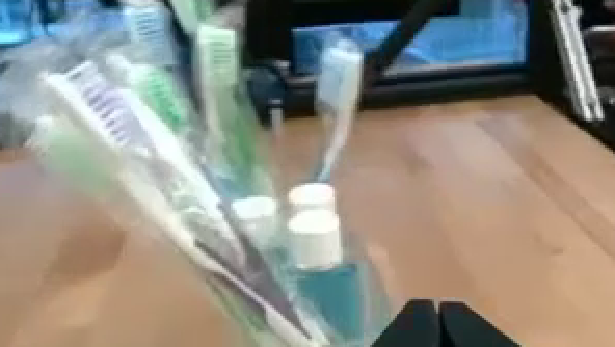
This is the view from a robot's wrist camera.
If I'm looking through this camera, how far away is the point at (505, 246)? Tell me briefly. 46 centimeters, roughly.
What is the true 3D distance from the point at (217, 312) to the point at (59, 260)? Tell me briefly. Approximately 15 centimeters.
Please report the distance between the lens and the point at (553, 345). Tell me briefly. I'd say 35 centimeters.
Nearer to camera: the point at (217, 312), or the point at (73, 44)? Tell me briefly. Should be the point at (73, 44).
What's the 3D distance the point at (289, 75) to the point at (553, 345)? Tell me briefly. Around 55 centimeters, point to point.
